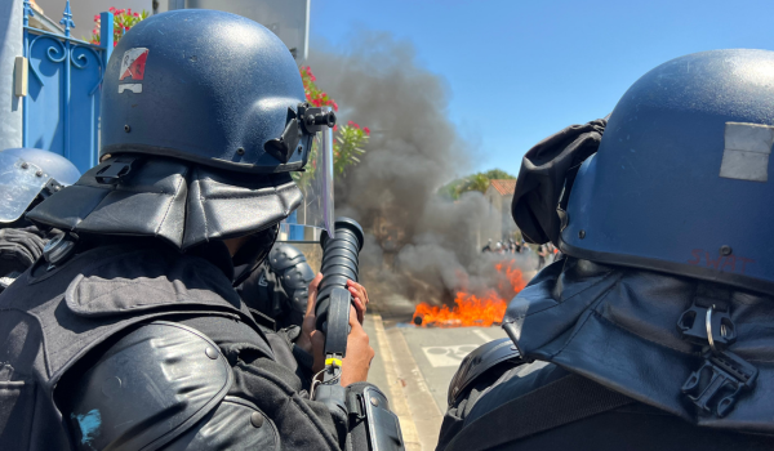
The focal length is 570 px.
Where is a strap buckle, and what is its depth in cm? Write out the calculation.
Position in the image: (720, 382)
Edges: (690, 400), (748, 364)
Span in the image = sqrt((748 - 690)^2 + (400 - 364)^2) = 68 px
Real span: about 5.5 cm
Depth = focal length * real span / span in the image = 570 * 5.5 / 68 = 46.1 cm
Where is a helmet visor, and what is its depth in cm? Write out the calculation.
Position in the image: (314, 193)
Edges: (302, 241), (329, 108)
Span in the image = sqrt((329 - 302)^2 + (241 - 108)^2) = 136 px
Real span: about 20.6 cm
Depth = focal length * real span / span in the image = 570 * 20.6 / 136 = 86.3 cm
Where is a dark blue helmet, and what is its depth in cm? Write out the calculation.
Position in the image: (208, 94)
Edges: (105, 74), (332, 120)
Span in the image = sqrt((332 - 105)^2 + (120 - 74)^2) = 232 px
Real span: about 26.7 cm
Depth = focal length * real span / span in the image = 570 * 26.7 / 232 = 65.6 cm
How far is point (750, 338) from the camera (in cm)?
46.2
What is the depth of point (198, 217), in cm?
59.0
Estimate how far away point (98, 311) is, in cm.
50.1
